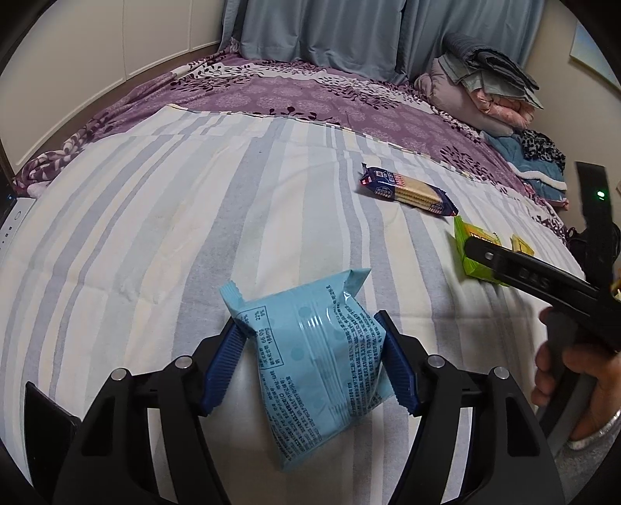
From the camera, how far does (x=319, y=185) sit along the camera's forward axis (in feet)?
0.823

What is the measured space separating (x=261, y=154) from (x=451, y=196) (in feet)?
0.900

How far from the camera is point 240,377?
0.399 feet

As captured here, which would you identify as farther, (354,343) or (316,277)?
(316,277)

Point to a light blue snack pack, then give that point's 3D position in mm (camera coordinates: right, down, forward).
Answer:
(315, 358), at (3, 41, 89)

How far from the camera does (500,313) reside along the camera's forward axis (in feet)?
0.591

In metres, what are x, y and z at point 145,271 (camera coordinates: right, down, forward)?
(-0.123, 0.013, 0.151)

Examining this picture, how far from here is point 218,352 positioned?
8.1cm

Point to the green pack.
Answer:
[479,270]

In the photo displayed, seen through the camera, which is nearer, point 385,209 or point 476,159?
point 385,209

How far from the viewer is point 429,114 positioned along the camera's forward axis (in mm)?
839

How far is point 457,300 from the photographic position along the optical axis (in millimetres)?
182

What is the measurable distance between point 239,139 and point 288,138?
0.133 metres

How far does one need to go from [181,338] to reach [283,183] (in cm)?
18.0

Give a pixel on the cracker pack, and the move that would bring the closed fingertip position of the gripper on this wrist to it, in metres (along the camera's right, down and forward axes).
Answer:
[406,191], offset (0.112, -0.106, 0.117)

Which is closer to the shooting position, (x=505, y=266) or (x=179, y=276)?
(x=505, y=266)

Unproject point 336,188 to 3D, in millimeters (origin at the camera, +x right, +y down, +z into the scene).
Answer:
(32, -73, 255)

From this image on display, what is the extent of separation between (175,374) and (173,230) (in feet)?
0.480

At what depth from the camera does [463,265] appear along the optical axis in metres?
0.205

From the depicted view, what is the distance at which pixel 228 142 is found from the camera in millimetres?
296
